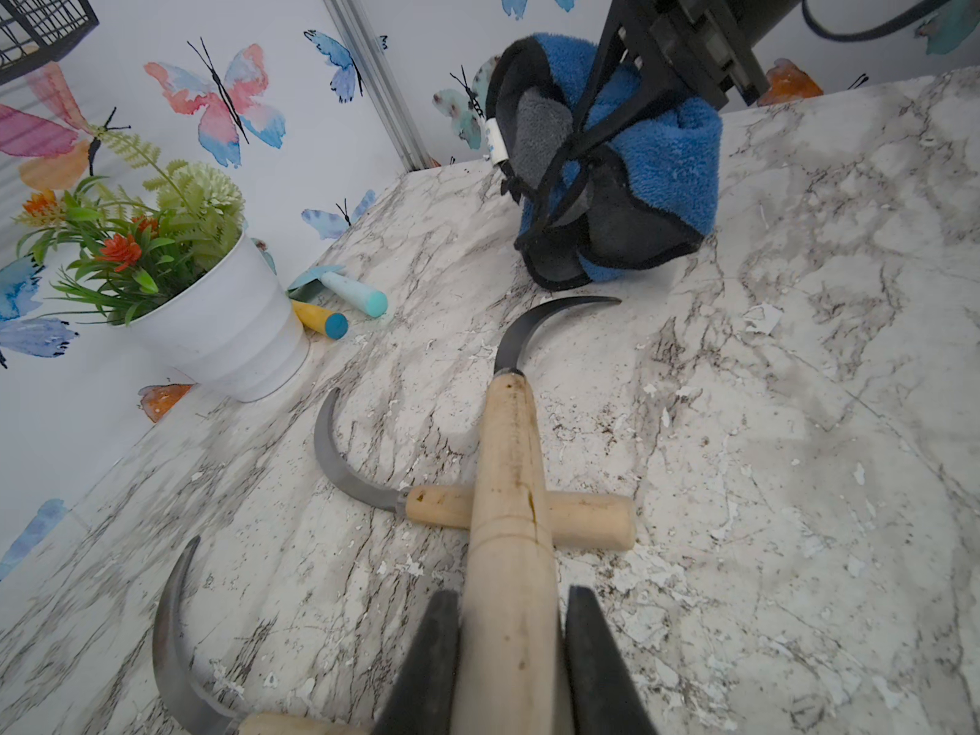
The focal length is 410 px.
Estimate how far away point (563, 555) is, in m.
0.208
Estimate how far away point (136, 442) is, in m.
0.474
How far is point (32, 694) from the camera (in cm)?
27.3
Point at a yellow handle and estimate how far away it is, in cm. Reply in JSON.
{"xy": [591, 519], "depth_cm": 19.1}
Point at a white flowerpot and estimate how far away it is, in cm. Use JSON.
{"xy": [228, 332], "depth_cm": 34.3}
